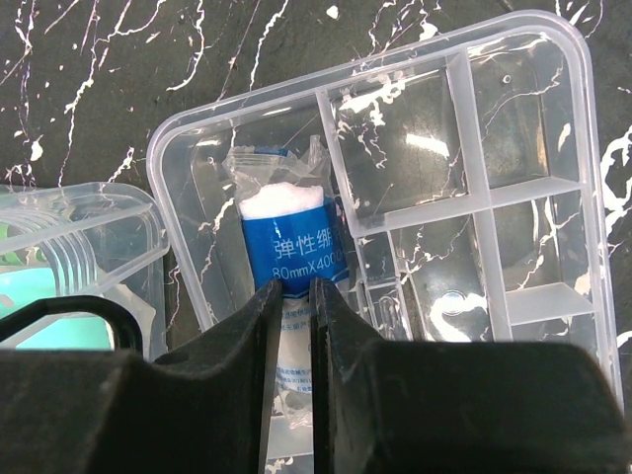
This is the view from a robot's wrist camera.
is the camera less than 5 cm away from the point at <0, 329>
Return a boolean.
false
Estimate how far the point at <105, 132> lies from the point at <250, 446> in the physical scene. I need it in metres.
about 0.155 m
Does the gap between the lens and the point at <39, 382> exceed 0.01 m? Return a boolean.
true
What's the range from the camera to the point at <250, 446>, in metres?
about 0.070 m
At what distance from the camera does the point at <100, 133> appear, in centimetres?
about 17.1 cm
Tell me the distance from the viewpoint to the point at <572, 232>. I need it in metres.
about 0.157 m
